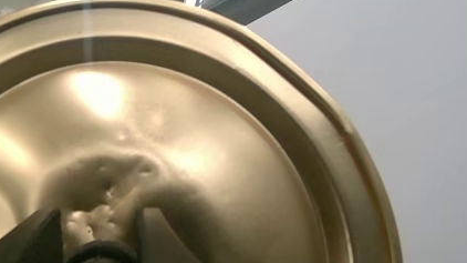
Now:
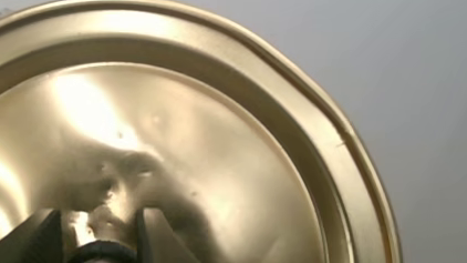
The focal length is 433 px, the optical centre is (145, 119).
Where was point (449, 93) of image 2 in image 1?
out of view
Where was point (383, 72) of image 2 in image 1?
out of view
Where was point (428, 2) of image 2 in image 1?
out of view
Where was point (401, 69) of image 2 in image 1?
out of view
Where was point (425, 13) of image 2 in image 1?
out of view
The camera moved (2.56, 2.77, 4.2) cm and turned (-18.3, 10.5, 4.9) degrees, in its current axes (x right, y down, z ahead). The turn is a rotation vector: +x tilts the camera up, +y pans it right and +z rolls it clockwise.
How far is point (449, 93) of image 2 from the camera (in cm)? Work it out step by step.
Same point in image 1: out of view, so can't triangulate
Depth ≈ 52.5 cm
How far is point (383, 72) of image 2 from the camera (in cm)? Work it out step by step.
Same point in image 1: out of view, so can't triangulate
Depth ≈ 51.9 cm
